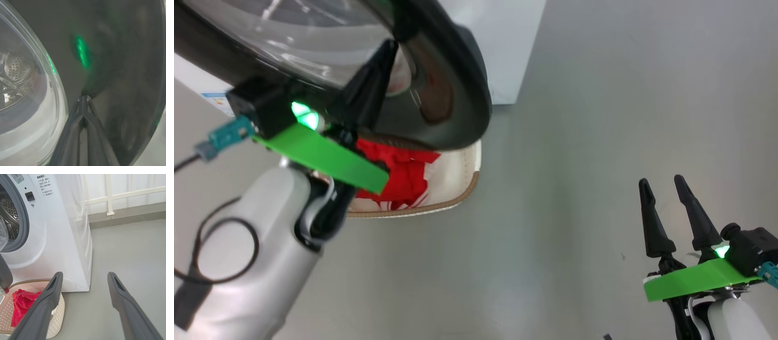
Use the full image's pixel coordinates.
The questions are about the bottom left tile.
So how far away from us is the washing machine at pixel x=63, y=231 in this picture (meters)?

0.364

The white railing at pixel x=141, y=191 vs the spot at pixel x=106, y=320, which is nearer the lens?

spot at pixel x=106, y=320

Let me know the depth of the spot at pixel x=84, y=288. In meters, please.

0.543

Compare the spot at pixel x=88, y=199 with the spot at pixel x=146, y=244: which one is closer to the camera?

spot at pixel x=146, y=244

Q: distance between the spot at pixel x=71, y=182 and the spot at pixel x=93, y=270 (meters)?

0.469

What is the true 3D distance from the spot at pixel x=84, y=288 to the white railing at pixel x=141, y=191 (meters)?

1.042

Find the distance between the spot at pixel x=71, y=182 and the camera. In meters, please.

0.409

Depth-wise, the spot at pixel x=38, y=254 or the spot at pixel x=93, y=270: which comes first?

spot at pixel x=38, y=254

